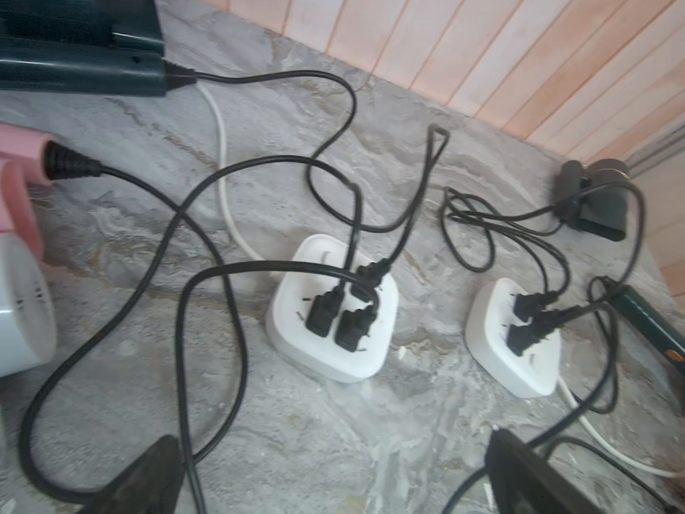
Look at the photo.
Euclidean distance, fingertips → the black plug near 326,303?
about 120mm
tool tip to the white power strip near 344,365, distance please
about 131mm
